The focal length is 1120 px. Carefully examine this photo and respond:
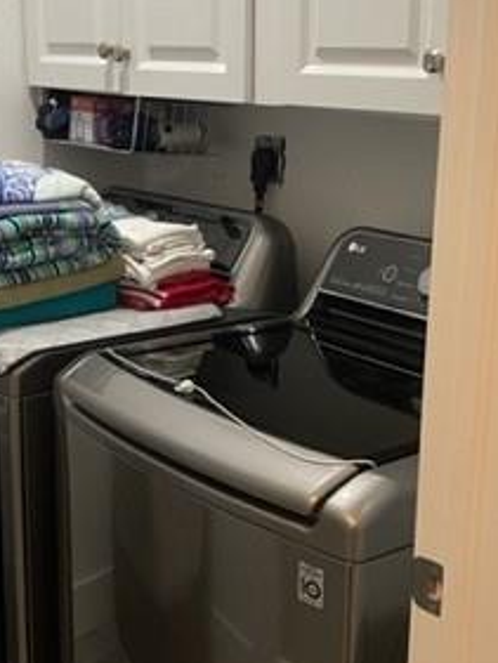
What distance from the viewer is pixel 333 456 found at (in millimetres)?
1399

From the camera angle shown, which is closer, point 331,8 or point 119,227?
point 331,8

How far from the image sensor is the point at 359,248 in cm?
205

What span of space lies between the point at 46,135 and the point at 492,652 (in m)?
1.78

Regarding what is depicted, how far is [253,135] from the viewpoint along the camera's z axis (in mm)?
2377

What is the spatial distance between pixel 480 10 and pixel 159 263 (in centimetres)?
122

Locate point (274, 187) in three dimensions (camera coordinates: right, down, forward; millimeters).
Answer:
(53, -301, 2350)

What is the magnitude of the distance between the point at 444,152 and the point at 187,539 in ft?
2.34

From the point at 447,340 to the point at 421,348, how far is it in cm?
83

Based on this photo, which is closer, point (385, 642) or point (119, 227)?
point (385, 642)

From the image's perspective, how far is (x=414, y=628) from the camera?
115 centimetres

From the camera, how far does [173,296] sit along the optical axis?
6.94ft

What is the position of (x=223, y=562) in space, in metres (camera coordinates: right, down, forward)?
(-0.03, 0.30, 1.46)

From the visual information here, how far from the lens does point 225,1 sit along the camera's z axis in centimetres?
193

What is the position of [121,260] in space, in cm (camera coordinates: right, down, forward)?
(-24, -13, 210)

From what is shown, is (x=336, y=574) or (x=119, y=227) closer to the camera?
(x=336, y=574)

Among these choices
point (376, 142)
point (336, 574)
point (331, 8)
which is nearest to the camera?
point (336, 574)

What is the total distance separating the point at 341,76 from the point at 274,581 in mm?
805

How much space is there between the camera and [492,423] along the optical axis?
3.36 ft

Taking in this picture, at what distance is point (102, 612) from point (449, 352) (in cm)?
91

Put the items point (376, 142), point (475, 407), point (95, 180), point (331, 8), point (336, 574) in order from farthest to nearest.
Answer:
point (95, 180) → point (376, 142) → point (331, 8) → point (336, 574) → point (475, 407)

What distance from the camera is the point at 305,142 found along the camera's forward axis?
7.46 feet

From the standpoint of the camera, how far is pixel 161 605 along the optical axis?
159cm
